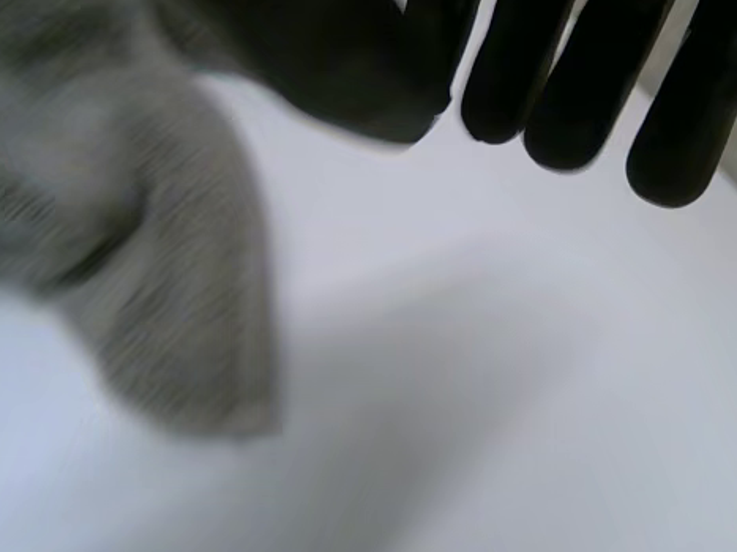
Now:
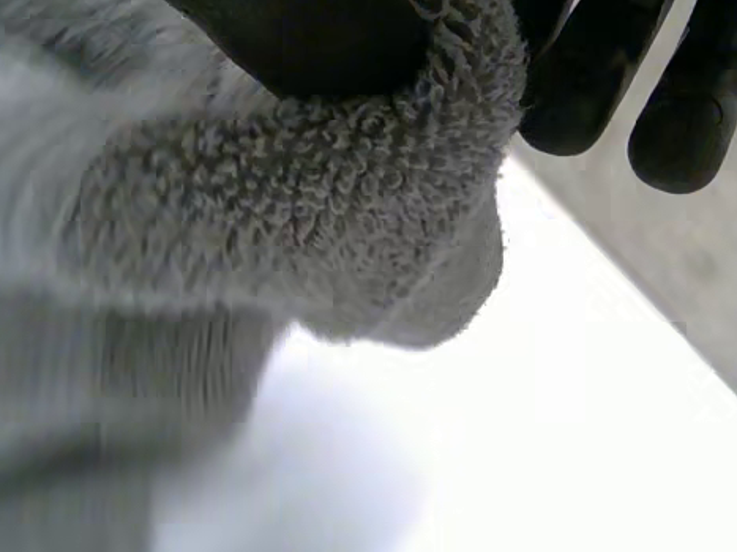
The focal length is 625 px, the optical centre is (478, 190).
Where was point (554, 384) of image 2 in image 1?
[639, 255]
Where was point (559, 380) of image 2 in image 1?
[644, 253]
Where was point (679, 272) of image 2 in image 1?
out of view
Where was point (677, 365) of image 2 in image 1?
out of view
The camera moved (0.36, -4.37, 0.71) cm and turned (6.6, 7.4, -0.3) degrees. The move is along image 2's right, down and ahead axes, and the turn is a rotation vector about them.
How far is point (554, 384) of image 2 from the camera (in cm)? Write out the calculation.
In image 1: (639, 255)
Lens distortion: small
Corrected for the turn = (639, 255) rotated by (-6.6, -7.4, 0.3) degrees = (557, 327)
Parallax in y = 327 - 384 = -57 px
Pixels from centre = 327 - 190 = 137 px
Depth = (focal length * move down - pixels from centre * move ahead) / parallax = (625 * (-4.37) - 137 * 0.71) / (-57) = (-2731.25 - 97.27) / (-57) = -2828.52 / (-57) = 49.6 cm
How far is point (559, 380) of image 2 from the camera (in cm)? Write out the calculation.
In image 1: (644, 253)
Lens distortion: small
Corrected for the turn = (644, 253) rotated by (-6.6, -7.4, 0.3) degrees = (562, 325)
Parallax in y = 325 - 380 = -55 px
Pixels from centre = 325 - 190 = 135 px
Depth = (focal length * move down - pixels from centre * move ahead) / parallax = (625 * (-4.37) - 135 * 0.71) / (-55) = (-2731.25 - 95.85) / (-55) = -2827.1 / (-55) = 51.4 cm
